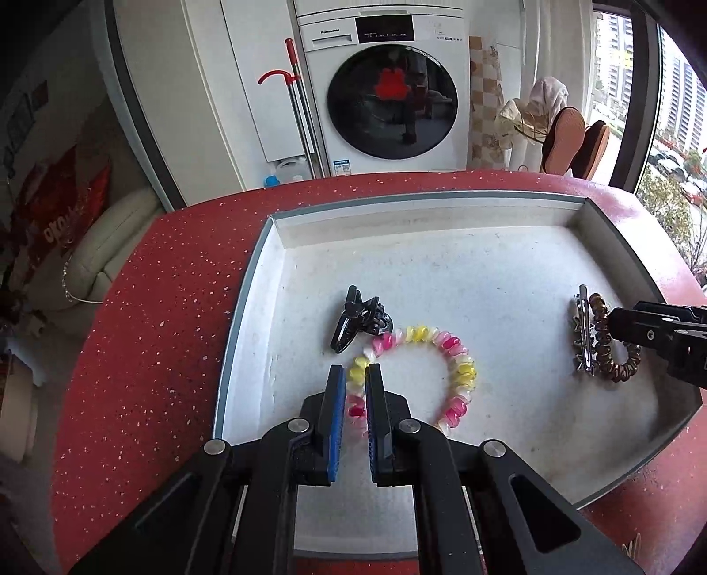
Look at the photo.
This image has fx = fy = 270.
Estimate depth: the surface at (422, 241).
Answer:
20.2 cm
Estimate depth: the surface at (481, 165).
Answer:
104.1 cm
Estimate depth: the surface at (241, 197).
Answer:
30.4 cm
Estimate depth: the surface at (427, 304).
Answer:
16.7 cm
Estimate depth: the surface at (411, 285).
Answer:
17.7 cm
